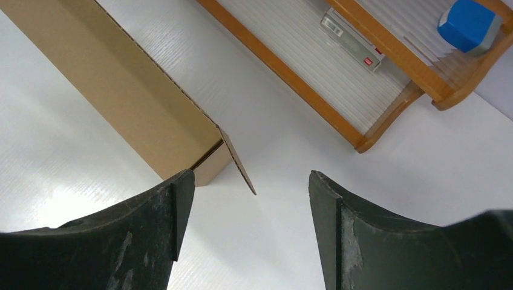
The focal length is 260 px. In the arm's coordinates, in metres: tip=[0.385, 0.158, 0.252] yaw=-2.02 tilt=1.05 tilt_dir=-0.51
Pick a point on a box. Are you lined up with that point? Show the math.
Box: at (150, 111)
Spot straight below the gripper: (241, 186)
Offset right in the picture ≈ -0.077 m
Offset up in the picture ≈ 0.055 m
Picture right, in the arm's axes = (cos(yaw), sin(yaw)) = (cos(-2.02), sin(-2.02)) = (-0.434, -0.901)
Picture up, in the arm's axes = (-sin(yaw), cos(yaw)) = (0.901, -0.434)
Move = offset right × picture right + offset up × picture up = -0.077 × (-0.434, -0.901) + 0.055 × (0.901, -0.434) = (0.083, 0.046) m
Target = tip + move = (0.385, 0.158) + (0.083, 0.046) = (0.468, 0.204) m
Length of the move = √(0.083² + 0.046²) = 0.095 m
Lined up (within 0.02 m)? 0.095 ≥ 0.02, so no
